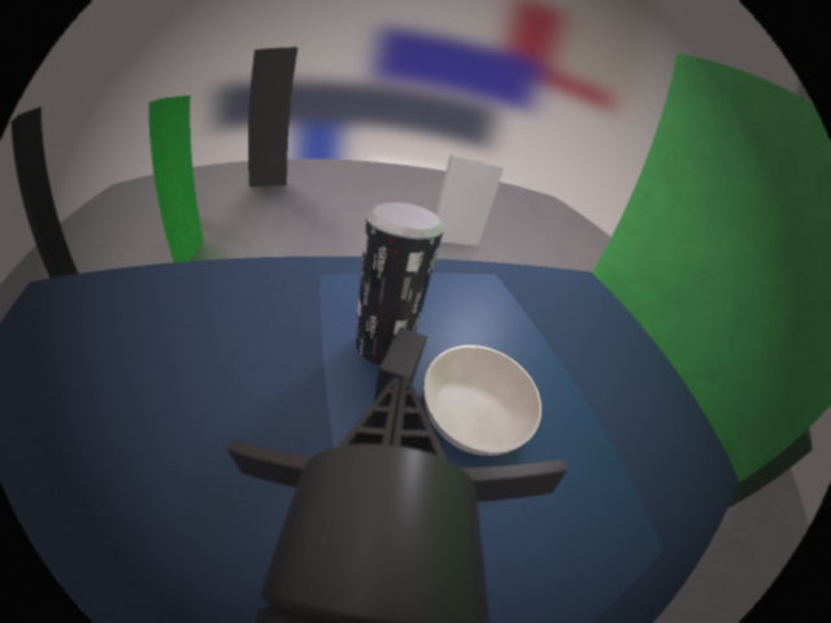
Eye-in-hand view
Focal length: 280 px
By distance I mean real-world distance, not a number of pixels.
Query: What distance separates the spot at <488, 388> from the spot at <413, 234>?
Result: about 159 millimetres
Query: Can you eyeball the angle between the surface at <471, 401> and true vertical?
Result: about 90°
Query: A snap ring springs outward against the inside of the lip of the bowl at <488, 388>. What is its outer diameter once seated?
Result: about 97 millimetres
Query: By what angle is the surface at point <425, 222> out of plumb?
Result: about 89°
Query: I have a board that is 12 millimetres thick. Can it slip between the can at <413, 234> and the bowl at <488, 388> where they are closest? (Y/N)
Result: Y
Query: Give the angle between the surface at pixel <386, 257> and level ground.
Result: about 90°
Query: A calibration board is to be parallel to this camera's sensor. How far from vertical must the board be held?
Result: about 40°
